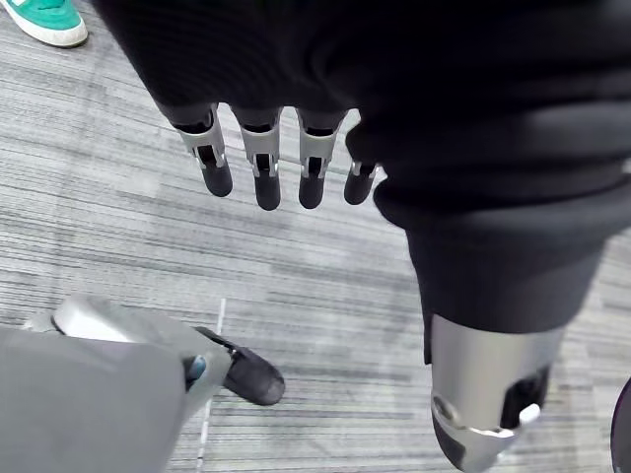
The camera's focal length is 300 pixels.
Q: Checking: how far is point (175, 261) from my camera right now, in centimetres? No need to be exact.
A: Roughly 51 centimetres from the viewpoint.
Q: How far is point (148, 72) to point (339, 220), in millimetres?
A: Best guess: 584 millimetres.
